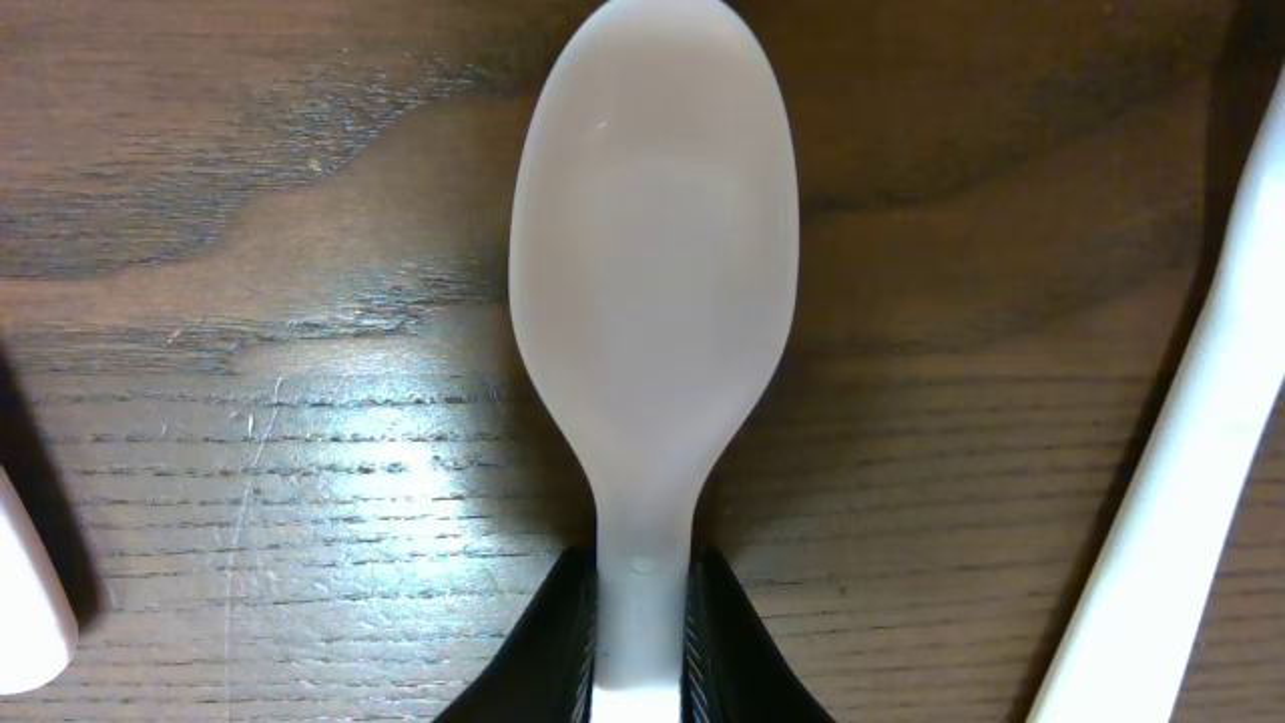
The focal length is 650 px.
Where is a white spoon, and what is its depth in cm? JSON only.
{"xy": [653, 302], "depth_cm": 7.6}
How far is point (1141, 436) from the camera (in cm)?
9.1
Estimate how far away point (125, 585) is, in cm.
9.8
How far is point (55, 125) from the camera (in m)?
0.076
